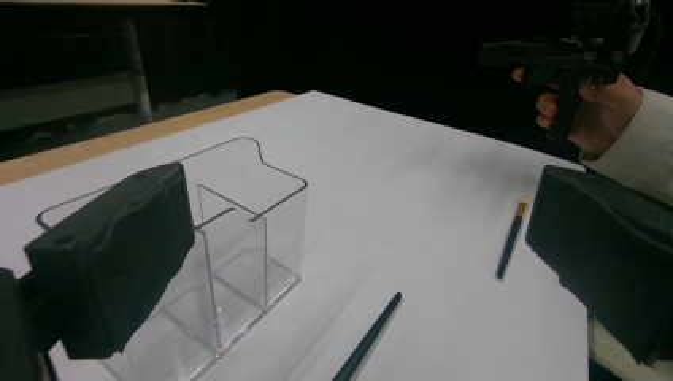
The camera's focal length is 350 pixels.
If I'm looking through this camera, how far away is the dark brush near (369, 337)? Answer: Close to 225 mm.
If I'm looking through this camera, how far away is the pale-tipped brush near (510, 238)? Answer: Close to 335 mm.
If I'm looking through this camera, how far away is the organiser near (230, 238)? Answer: Close to 175 mm.
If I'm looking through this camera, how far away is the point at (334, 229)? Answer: Close to 328 mm.
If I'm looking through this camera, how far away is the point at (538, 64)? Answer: Close to 319 mm.
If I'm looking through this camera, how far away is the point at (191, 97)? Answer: Close to 2437 mm.
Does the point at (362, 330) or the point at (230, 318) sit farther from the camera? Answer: the point at (362, 330)
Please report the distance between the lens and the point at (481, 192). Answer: Maybe 416 mm.
